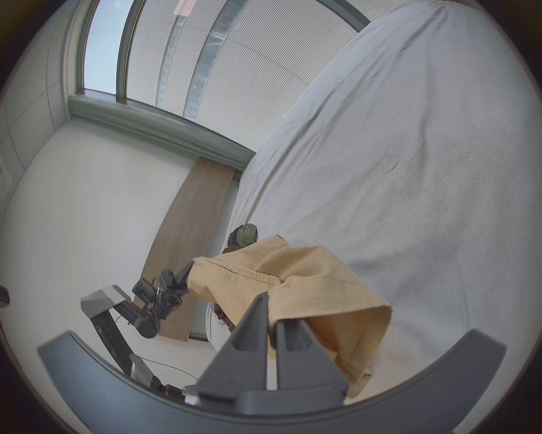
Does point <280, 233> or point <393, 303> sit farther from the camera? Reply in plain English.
Of point <280, 233> and point <393, 303>, the one farther from the camera is point <280, 233>.
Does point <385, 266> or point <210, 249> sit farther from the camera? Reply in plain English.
Of point <385, 266> and point <210, 249>, the one farther from the camera is point <210, 249>.
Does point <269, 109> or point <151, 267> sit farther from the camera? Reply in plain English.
Of point <269, 109> and point <151, 267>, the one farther from the camera is point <269, 109>.
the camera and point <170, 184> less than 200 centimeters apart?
Yep.
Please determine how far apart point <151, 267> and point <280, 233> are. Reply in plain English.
Point <151, 267> and point <280, 233> are 92.2 centimeters apart.
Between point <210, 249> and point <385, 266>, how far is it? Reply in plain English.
The distance from point <385, 266> to point <210, 249> is 108.9 centimeters.
